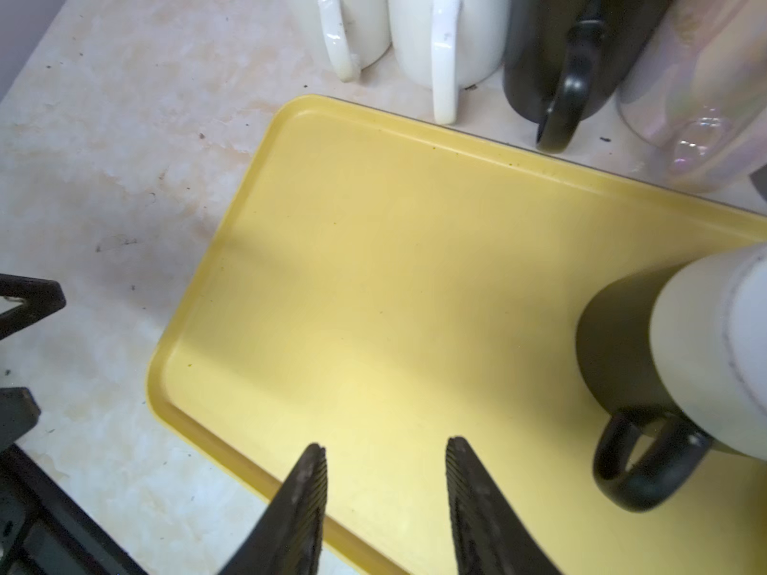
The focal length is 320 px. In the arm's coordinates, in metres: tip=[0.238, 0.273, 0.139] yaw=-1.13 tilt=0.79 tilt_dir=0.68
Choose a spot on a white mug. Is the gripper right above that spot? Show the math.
White mug: at (345, 27)
Where the gripper would land: (425, 412)
Offset right in the image ≈ -0.041 m
Offset up in the image ≈ 0.251 m
Image right, in the arm's axes = (cos(yaw), sin(yaw)) = (cos(-1.13), sin(-1.13)) = (0.427, -0.904)
Image up, in the arm's axes = (-sin(yaw), cos(yaw)) = (0.904, 0.427)
Move = offset right * image right + offset up * image up = -0.041 * (0.427, -0.904) + 0.251 * (0.904, 0.427) = (0.209, 0.144) m
Goal = tip + move = (0.238, 0.273) + (0.209, 0.144) = (0.447, 0.417) m
Distance to move = sqrt(0.209^2 + 0.144^2) = 0.254 m
Lined up (within 0.02 m)? 0.254 >= 0.02, so no
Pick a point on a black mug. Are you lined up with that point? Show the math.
Black mug: at (575, 42)
Where the gripper would land: (425, 412)
Offset right in the image ≈ 0.093 m
Offset up in the image ≈ 0.173 m
Image right, in the arm's axes = (cos(yaw), sin(yaw)) = (cos(-1.13), sin(-1.13)) = (0.427, -0.904)
Image up, in the arm's axes = (-sin(yaw), cos(yaw)) = (0.904, 0.427)
Move = offset right * image right + offset up * image up = 0.093 * (0.427, -0.904) + 0.173 * (0.904, 0.427) = (0.196, -0.010) m
Goal = tip + move = (0.238, 0.273) + (0.196, -0.010) = (0.434, 0.263) m
Distance to move = sqrt(0.196^2 + (-0.010)^2) = 0.196 m
Lined up (within 0.02 m)? 0.196 >= 0.02, so no
